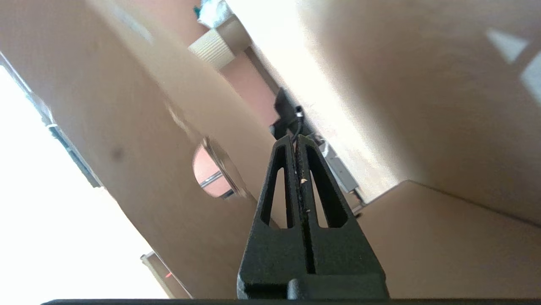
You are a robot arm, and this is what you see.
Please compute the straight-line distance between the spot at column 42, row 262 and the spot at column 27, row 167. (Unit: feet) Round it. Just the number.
2
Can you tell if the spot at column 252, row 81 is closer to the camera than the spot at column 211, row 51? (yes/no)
no
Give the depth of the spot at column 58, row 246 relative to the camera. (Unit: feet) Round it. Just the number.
5
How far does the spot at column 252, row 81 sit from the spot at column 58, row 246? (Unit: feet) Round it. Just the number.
5
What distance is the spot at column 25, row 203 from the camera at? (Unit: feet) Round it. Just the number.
5
